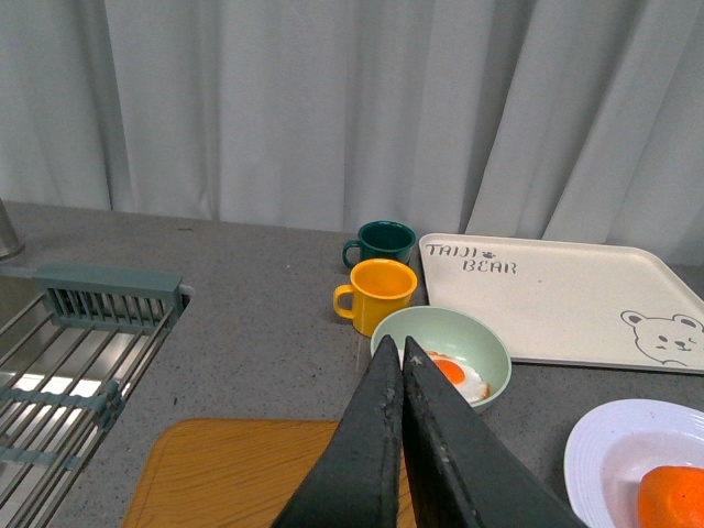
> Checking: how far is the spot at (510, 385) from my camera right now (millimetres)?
472
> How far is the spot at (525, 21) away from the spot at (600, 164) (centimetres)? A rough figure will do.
22
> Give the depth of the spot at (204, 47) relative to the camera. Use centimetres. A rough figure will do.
60
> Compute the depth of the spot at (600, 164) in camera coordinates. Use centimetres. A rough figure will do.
62
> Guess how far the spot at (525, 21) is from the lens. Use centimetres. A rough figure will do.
55
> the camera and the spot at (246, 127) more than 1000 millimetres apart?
Nope.
